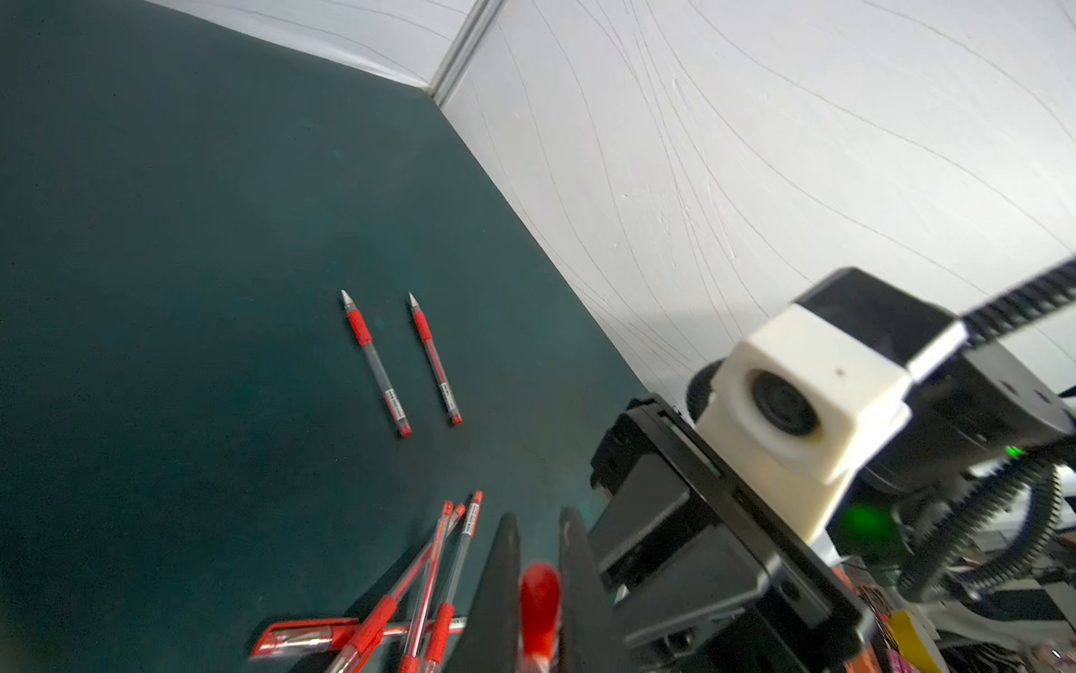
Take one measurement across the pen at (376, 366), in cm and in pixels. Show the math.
True span ≈ 13.4 cm
Edge pixels: (343, 290), (407, 435)
Span in pixels = sqrt((407 - 343)^2 + (435 - 290)^2) = 158 px
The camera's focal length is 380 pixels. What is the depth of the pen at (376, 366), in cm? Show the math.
Distance from the camera = focal length * true span / span in pixels = 380 * 13.4 / 158 = 32.2 cm
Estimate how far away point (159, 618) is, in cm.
17.8
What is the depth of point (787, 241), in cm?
56.1
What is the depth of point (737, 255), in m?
0.595
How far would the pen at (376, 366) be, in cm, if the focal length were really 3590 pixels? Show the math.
Distance from the camera = focal length * true span / span in pixels = 3590 * 13.4 / 158 = 304.5 cm
